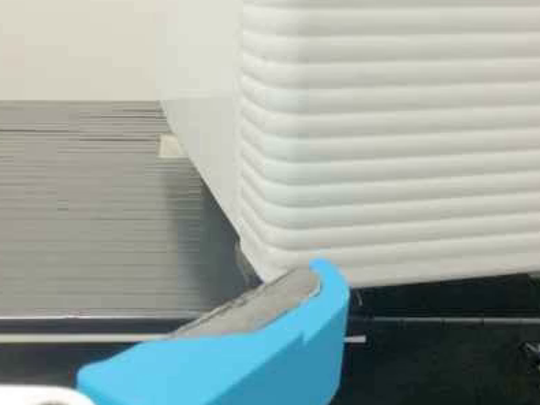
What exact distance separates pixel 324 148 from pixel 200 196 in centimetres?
26.6

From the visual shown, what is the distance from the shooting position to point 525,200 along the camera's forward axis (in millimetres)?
217

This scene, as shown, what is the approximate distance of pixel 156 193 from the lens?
1.501ft

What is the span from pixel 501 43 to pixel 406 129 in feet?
0.126

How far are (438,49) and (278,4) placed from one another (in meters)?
0.052

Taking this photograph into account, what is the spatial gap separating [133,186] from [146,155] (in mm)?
96

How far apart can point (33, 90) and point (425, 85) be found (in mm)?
764

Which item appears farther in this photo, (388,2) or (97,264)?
(97,264)

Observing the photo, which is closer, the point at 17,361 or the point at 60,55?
the point at 17,361

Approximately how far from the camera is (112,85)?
85.0 centimetres

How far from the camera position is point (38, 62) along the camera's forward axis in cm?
83.5

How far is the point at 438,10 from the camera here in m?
0.188

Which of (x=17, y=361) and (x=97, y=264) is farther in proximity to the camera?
(x=97, y=264)

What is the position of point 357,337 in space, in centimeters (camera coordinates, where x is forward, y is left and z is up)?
(28.2, -4.0, -6.1)

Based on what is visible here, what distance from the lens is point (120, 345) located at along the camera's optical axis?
0.927 ft

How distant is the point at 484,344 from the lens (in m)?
0.291

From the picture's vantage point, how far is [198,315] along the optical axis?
11.22 inches

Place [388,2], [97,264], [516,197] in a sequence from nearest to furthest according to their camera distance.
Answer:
[388,2] → [516,197] → [97,264]

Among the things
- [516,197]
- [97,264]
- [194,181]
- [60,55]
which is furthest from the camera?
[60,55]

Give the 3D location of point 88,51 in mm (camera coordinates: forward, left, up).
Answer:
(832, 249, 207)

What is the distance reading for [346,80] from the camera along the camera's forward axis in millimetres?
190

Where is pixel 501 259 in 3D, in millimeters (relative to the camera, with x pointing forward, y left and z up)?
(224, -82, -20)
